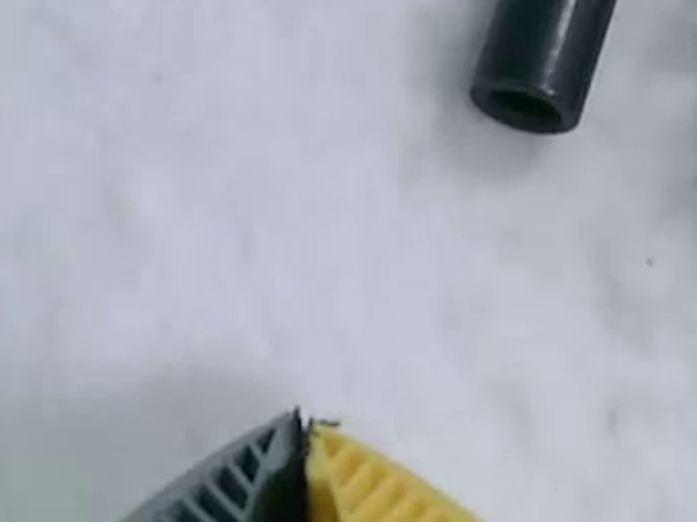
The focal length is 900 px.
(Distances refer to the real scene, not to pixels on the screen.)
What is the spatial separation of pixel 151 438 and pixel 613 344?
0.07 m

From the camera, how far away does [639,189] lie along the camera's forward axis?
0.15 metres

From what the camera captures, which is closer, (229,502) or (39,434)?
(229,502)

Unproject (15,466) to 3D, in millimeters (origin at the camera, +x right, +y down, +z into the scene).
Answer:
(-53, 33, 145)

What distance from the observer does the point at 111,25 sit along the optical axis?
6.20 inches

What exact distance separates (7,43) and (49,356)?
0.178 feet

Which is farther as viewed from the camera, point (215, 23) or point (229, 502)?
point (215, 23)

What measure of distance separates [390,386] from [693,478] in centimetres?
4.9

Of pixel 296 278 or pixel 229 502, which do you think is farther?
pixel 296 278

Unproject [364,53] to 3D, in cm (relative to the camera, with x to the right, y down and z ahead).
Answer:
(0.3, -3.5, 15.4)

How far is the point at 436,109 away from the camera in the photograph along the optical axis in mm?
152

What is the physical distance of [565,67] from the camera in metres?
0.14

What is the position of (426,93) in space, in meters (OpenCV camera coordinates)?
(0.013, -0.028, 0.152)

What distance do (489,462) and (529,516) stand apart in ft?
0.03

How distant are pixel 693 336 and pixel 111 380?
0.306 ft

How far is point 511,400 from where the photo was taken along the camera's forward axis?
14.2 cm

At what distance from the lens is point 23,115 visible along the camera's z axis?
0.15 m

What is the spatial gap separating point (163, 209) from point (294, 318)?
2.8cm

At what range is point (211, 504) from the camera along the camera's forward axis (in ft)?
0.35

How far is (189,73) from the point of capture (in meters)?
0.15

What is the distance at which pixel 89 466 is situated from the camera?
5.67 inches
